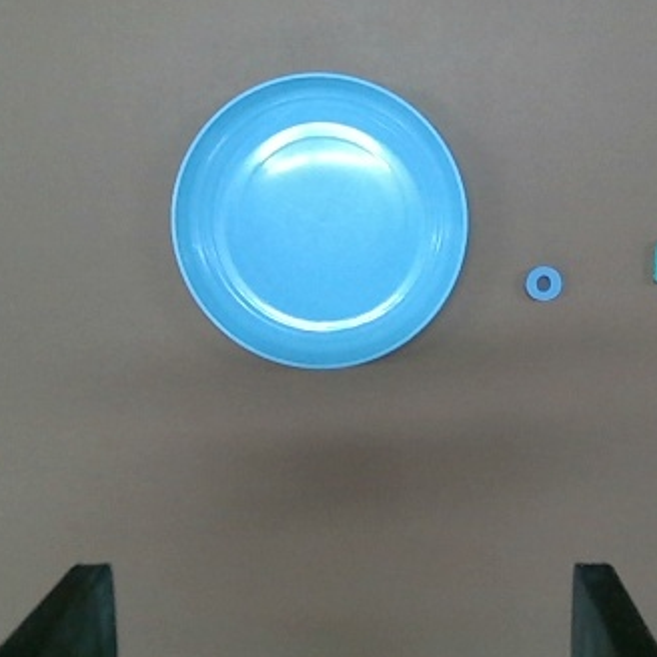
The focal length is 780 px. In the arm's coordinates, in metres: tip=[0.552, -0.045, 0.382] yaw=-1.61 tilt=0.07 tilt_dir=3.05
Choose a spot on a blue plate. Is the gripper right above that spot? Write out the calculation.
Blue plate: pixel (319, 219)
Where the gripper would land: (382, 289)
Error right in the picture: about -0.042 m
Error up in the picture: about 0.049 m
Picture right, in the arm's axes = (cos(yaw), sin(yaw)) = (cos(-1.61), sin(-1.61)) = (-0.039, -0.999)
Picture up, in the arm's axes = (-sin(yaw), cos(yaw)) = (0.999, -0.039)
Move = error right * picture right + error up * picture up = -0.042 * (-0.039, -0.999) + 0.049 * (0.999, -0.039) = (0.051, 0.040) m
New position = tip + move = (0.552, -0.045) + (0.051, 0.040) = (0.603, -0.005) m
Length of the move = sqrt(0.051^2 + 0.040^2) = 0.065 m
Lined up (within 0.02 m)? 0.065 >= 0.02, so no
